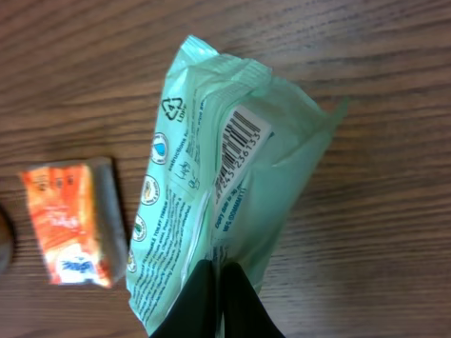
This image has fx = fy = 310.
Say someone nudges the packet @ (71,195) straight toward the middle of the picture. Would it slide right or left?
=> right
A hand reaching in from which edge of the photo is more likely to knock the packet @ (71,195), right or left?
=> left
